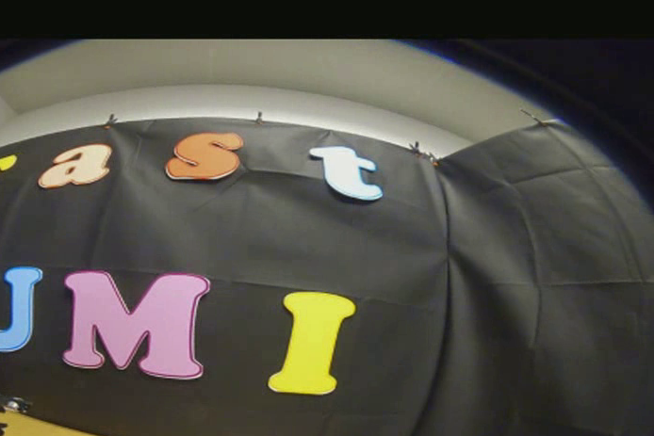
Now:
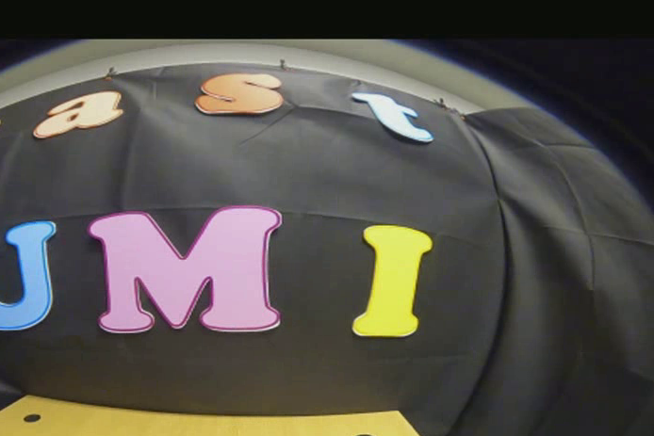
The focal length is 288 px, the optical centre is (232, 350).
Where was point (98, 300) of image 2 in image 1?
[64, 339]
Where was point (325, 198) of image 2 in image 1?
[252, 266]
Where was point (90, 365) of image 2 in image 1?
[55, 390]
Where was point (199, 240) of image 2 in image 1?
[143, 300]
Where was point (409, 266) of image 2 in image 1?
[328, 330]
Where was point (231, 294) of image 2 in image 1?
[164, 346]
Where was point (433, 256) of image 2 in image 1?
[356, 320]
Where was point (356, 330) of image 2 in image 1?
[272, 386]
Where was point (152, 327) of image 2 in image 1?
[101, 365]
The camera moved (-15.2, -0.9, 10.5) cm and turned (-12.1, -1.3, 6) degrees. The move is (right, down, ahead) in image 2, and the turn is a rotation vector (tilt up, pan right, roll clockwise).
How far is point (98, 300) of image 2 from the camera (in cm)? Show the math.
Same point in image 1: (64, 339)
Lens distortion: too large to triangulate
Estimated depth ≈ 56.0 cm
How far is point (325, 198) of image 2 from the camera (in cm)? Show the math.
Same point in image 1: (252, 266)
Lens distortion: too large to triangulate
Estimated depth ≈ 45.4 cm
